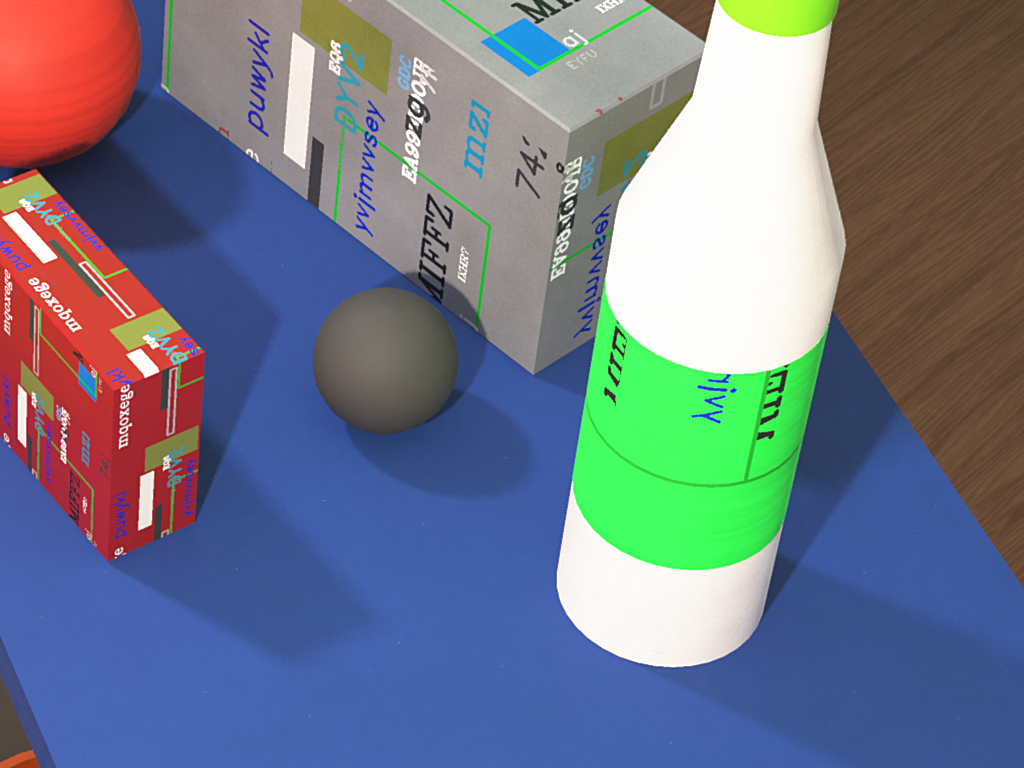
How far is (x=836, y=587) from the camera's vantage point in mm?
1025

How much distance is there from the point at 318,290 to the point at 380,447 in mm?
69

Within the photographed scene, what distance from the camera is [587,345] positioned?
1087 mm

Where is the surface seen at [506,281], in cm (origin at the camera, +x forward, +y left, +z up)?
(106.2, 0.2, 3.1)

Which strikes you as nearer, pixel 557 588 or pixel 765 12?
pixel 765 12

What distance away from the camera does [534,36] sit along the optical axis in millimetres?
1035

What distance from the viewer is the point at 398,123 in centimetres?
106.5

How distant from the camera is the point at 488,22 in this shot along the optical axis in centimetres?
103.8

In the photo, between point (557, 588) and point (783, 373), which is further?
point (557, 588)

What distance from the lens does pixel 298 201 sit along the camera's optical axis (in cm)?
112.0

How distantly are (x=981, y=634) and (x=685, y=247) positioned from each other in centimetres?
18.4

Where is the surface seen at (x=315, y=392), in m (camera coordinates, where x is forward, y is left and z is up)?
(1.060, 0.059, -0.003)

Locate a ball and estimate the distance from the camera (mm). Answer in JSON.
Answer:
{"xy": [385, 360], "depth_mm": 1020}

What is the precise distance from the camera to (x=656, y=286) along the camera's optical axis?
906mm

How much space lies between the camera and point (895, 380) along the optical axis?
269.5 centimetres

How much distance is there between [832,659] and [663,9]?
2024mm

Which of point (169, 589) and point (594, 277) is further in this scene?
point (594, 277)

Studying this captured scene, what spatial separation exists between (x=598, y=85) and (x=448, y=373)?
0.094 metres
